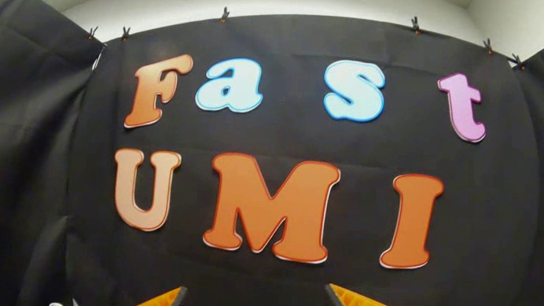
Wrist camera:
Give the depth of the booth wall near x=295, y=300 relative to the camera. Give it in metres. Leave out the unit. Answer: 0.574
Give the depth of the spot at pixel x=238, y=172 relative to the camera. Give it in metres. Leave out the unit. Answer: 0.690
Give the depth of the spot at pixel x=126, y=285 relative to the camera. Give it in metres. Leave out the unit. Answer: 0.686
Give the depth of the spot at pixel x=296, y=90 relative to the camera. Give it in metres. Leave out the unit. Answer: 0.719
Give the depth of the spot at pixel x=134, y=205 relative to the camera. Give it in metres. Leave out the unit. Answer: 0.756
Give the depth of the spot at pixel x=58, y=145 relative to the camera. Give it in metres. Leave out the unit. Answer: 0.829
